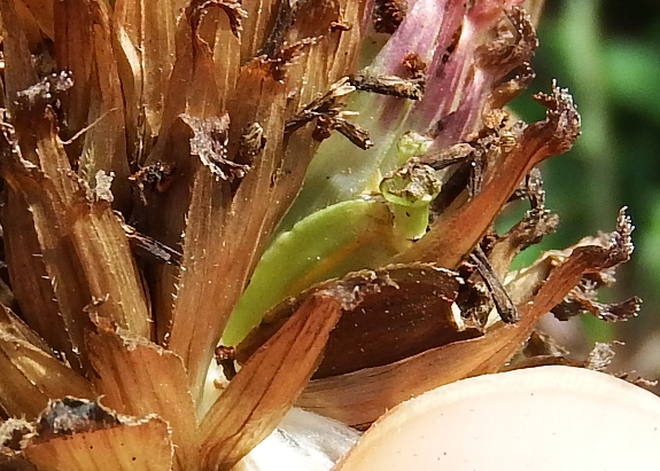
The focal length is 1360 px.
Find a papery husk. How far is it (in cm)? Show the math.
Position in the image: (459, 354)
Endpoints: (328, 416), (629, 251)
Span in pixels = √((629 - 328)² + (416 - 251)²) = 343 px
Actual span ≈ 1.2 cm
Depth = focal length × actual span / span in pixels = 1360 × 1.2 / 343 = 4.8 cm
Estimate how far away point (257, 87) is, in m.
0.043
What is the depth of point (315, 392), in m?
0.045
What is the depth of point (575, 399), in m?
0.043
